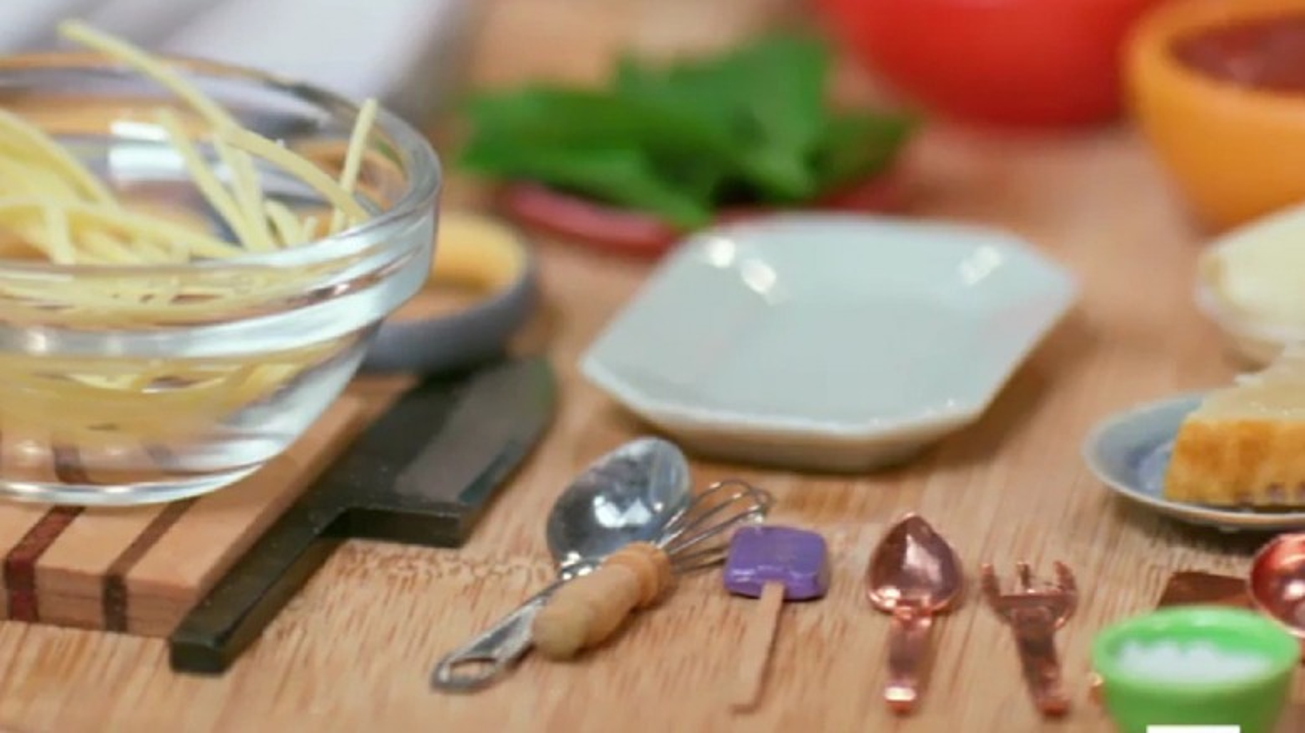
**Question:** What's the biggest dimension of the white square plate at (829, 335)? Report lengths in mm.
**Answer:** 45 mm

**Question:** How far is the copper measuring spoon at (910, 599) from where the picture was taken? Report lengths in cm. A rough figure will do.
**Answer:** 26 cm

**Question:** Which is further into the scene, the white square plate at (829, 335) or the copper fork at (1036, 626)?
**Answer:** the white square plate

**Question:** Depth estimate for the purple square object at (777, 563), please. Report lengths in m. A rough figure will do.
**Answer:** 0.27 m

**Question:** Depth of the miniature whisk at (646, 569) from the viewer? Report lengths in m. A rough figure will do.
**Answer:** 0.26 m

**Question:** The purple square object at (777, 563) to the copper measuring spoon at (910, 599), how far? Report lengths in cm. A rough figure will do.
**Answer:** 1 cm

